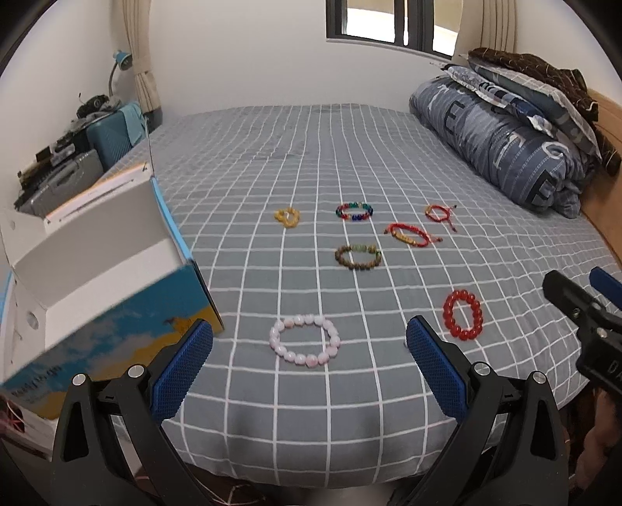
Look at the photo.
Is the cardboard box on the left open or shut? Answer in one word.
Open
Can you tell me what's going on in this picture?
Several colourful bracelets are spread out on a bed with a grey checked cover, with black robot grippers in the foreground, a cardboard box to the left and a pile of bedding at the back right.
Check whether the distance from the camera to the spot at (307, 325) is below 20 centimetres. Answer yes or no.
No.
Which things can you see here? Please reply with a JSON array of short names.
["bed", "grey checked bedspread", "beaded bracelets", "red cord bracelets", "cardboard box", "folded bedding", "suitcases", "curtains", "window", "black grippers with blue pads"]
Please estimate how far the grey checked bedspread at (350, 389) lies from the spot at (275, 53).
Looks like 133.4 centimetres.
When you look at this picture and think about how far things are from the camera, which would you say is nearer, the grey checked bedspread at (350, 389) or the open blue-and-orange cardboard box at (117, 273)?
The grey checked bedspread is in front.
